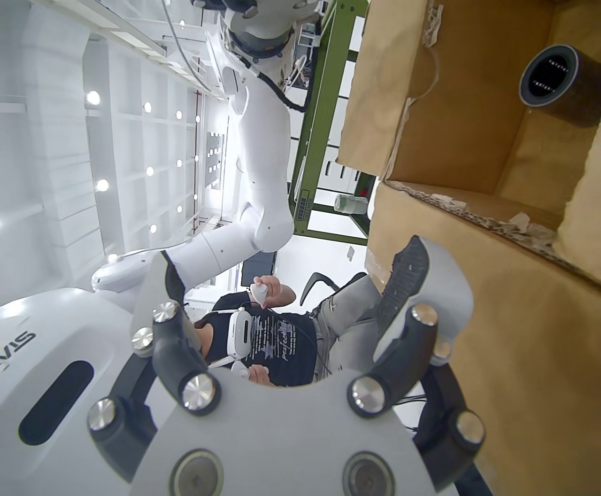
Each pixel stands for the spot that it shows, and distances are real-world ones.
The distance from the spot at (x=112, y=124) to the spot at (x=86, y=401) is 18.7 ft.
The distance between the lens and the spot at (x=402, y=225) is 0.7 ft.
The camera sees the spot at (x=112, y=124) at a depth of 13.7 ft.
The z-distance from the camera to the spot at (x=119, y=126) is 14.2 ft.
